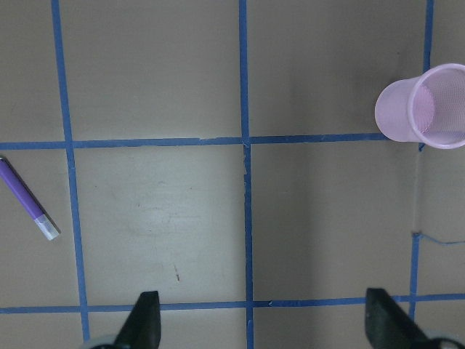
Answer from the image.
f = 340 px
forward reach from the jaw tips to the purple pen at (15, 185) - 11.7 in
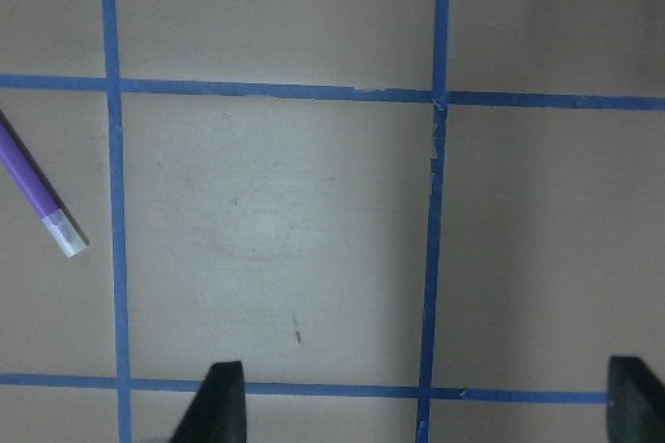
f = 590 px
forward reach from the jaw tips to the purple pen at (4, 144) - 11.0 in
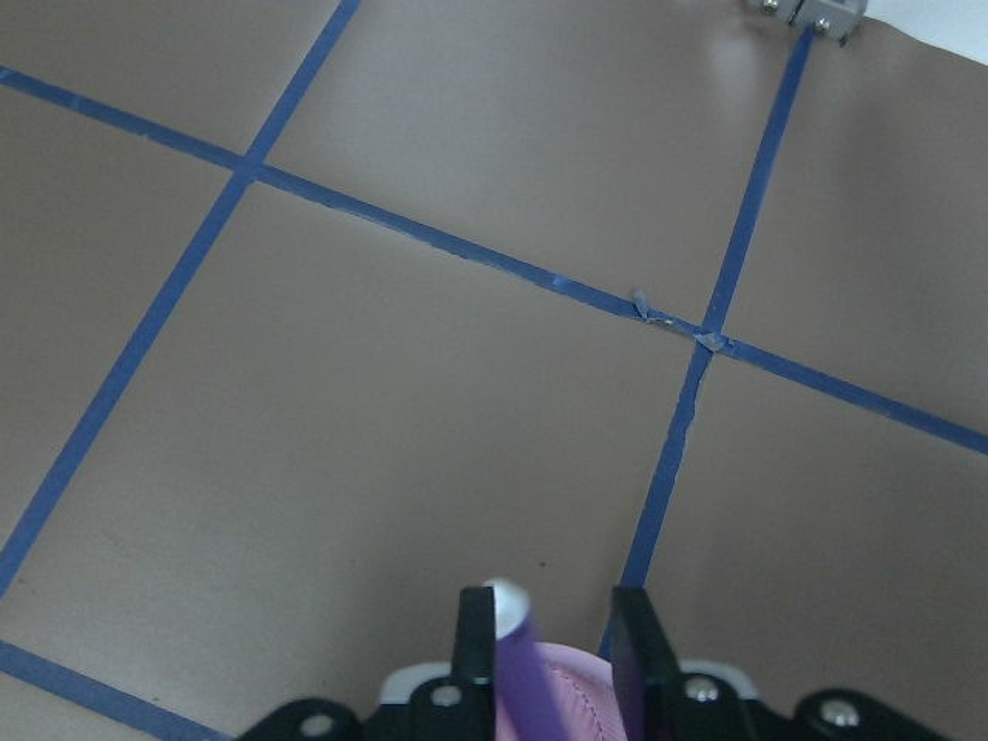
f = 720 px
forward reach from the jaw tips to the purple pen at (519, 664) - 2.0 in
